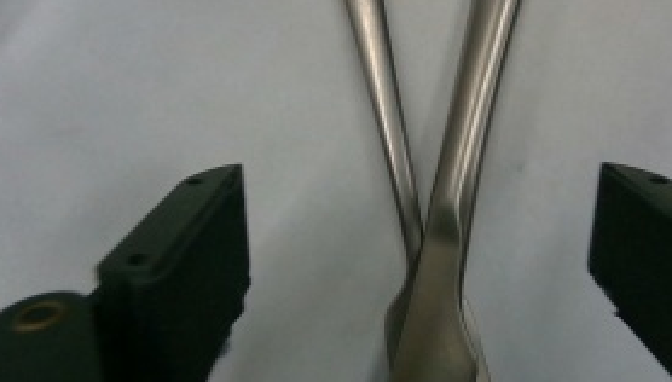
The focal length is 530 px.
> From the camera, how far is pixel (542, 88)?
It's about 13.6 cm away.
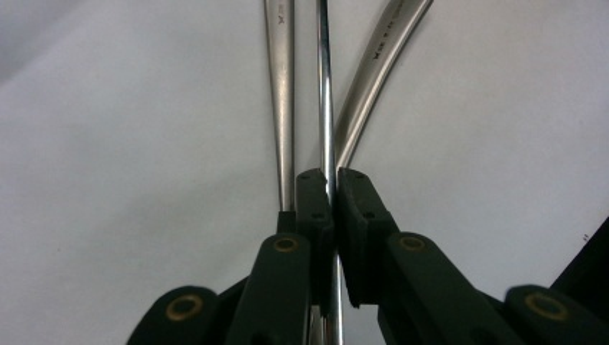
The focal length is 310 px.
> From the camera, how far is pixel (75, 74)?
It's about 11.8 cm away.
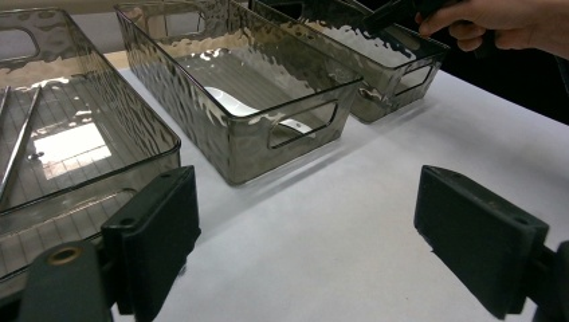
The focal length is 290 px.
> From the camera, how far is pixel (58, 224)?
It's about 20.6 cm away.
